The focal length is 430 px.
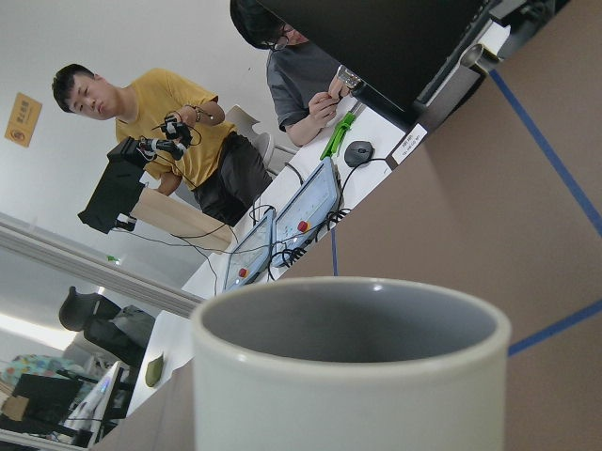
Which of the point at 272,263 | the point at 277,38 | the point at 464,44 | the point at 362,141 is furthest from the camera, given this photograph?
the point at 277,38

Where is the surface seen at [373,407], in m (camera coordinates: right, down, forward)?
(0.013, 0.034, 0.080)

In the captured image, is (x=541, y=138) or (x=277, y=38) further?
(x=277, y=38)

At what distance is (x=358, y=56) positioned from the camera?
705mm

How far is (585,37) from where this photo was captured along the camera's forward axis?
21.39 inches

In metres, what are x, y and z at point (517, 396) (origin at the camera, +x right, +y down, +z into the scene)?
(0.209, 0.167, 0.421)

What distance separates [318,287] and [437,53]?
697 mm

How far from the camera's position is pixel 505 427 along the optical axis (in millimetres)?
416

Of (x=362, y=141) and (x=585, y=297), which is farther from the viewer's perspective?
(x=362, y=141)

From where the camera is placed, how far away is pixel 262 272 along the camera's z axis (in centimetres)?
135.2

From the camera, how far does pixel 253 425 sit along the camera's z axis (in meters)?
0.086

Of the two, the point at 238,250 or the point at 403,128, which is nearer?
the point at 403,128

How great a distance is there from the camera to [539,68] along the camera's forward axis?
0.589 m

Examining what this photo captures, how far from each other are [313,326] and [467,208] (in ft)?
1.616

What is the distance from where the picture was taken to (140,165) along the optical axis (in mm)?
1544

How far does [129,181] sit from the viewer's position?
1.572 meters

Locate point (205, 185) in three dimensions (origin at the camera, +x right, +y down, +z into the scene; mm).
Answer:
(-471, -188, 2120)

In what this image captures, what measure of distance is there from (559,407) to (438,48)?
574 millimetres

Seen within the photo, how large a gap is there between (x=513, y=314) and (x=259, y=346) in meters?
0.402

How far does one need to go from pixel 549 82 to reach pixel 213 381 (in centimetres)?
61.9

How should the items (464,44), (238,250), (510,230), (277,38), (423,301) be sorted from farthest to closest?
(238,250) → (277,38) → (464,44) → (510,230) → (423,301)

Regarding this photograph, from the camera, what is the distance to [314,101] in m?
1.347

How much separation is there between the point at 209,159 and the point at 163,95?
14.05 inches
